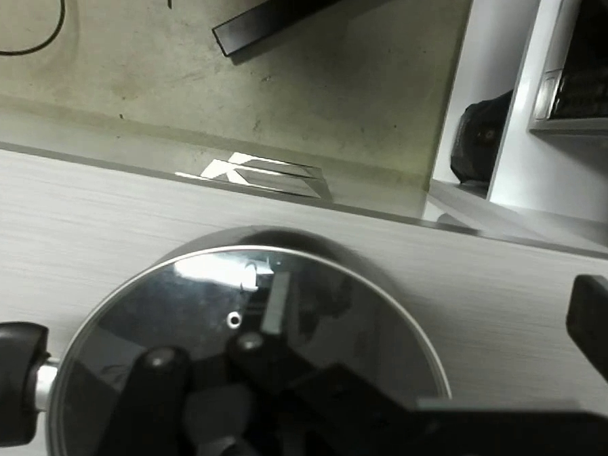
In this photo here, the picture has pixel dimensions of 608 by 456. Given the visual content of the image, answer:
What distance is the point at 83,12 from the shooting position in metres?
1.176

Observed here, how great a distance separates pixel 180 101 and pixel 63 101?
0.887 ft

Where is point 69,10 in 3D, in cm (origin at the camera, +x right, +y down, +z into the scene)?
(-52.7, -49.2, 117.6)

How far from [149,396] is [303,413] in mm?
31

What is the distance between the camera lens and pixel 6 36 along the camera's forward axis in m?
1.190

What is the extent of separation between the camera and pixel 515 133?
767 millimetres

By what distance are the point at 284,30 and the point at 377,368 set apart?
3.397 ft

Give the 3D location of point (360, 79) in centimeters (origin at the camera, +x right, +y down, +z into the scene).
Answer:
(13.6, -35.7, 119.3)

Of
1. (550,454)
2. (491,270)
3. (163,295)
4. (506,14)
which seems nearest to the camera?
(550,454)

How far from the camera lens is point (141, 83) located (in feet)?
3.959

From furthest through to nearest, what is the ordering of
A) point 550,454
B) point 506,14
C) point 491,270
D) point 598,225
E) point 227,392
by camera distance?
1. point 506,14
2. point 598,225
3. point 491,270
4. point 227,392
5. point 550,454

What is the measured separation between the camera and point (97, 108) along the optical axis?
1.219m

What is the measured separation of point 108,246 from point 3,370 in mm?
107

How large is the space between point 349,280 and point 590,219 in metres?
0.614

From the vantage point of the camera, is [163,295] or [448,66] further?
[448,66]

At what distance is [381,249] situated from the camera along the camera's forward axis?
38.6cm

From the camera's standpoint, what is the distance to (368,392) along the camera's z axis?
91 mm

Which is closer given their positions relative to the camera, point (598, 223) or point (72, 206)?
point (72, 206)

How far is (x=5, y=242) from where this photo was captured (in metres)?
0.401

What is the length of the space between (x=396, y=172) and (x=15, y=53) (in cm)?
93.1

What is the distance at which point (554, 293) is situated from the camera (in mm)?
390

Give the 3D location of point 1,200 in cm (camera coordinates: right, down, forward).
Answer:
(-22.8, -2.1, 39.5)

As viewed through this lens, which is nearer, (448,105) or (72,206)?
(72,206)
